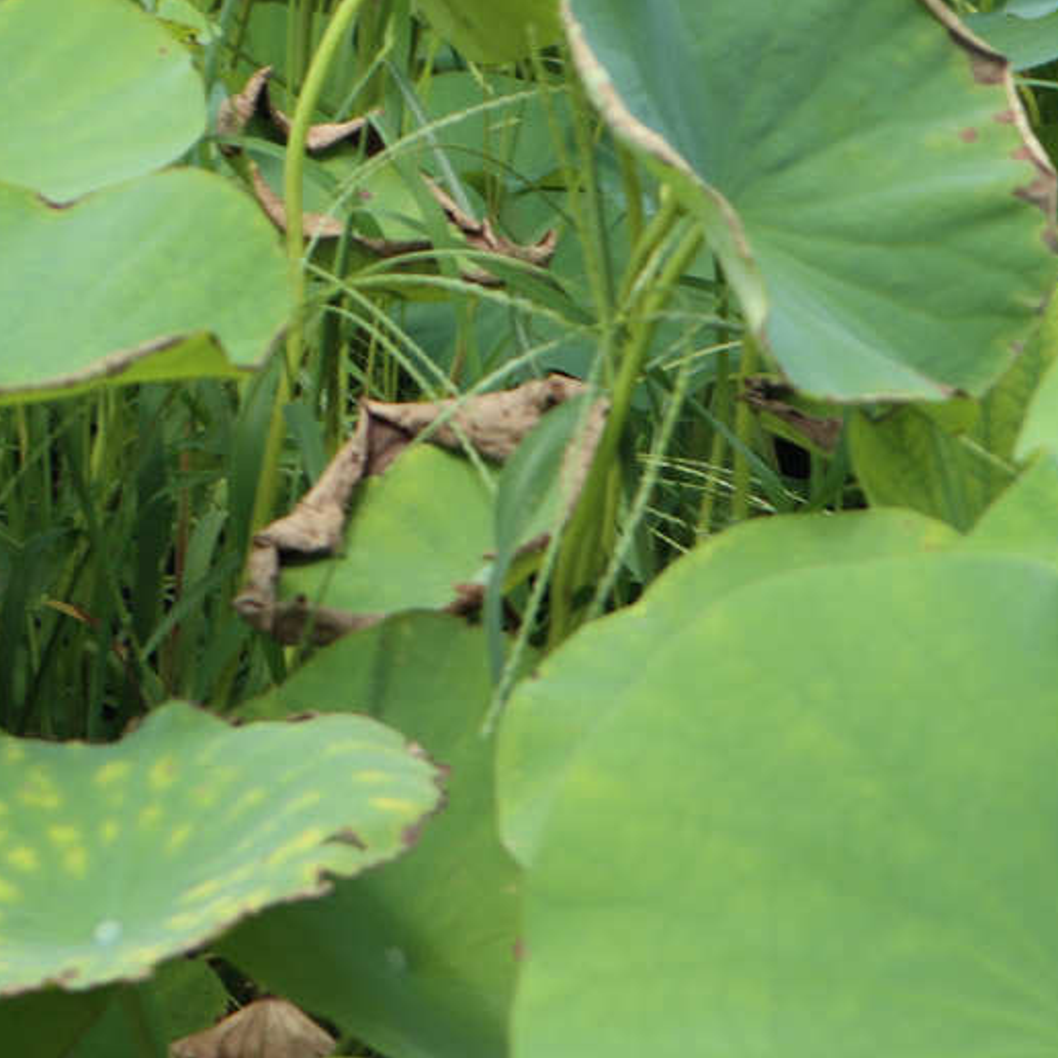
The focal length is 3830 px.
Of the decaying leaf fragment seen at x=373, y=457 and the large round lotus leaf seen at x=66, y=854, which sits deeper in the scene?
The decaying leaf fragment.
